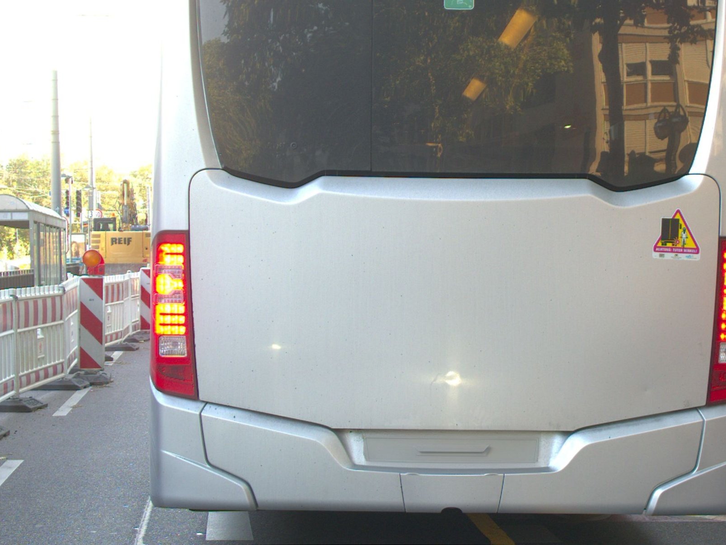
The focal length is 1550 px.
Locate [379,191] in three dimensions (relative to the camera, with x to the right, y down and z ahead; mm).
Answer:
(64, -321, 6261)

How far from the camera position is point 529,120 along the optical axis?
6301 millimetres

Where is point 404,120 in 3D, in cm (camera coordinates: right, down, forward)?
(17, -61, 628)

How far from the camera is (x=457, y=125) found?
20.5 ft

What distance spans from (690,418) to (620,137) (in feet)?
3.82

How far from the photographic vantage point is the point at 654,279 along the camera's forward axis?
6.30 m

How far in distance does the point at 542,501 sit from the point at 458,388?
22.5 inches

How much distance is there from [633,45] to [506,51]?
1.70 feet

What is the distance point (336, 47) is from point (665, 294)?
1.66m

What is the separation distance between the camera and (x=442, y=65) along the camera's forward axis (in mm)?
6232

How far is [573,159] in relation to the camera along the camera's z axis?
6.25m

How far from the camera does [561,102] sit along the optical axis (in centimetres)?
628

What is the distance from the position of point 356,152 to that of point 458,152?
1.33 ft

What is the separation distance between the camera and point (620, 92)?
20.5ft

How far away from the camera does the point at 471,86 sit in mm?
6279

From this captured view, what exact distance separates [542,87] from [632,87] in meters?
0.37

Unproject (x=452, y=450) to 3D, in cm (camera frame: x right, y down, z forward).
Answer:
(36, 71, 627)

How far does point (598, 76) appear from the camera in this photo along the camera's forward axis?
246 inches
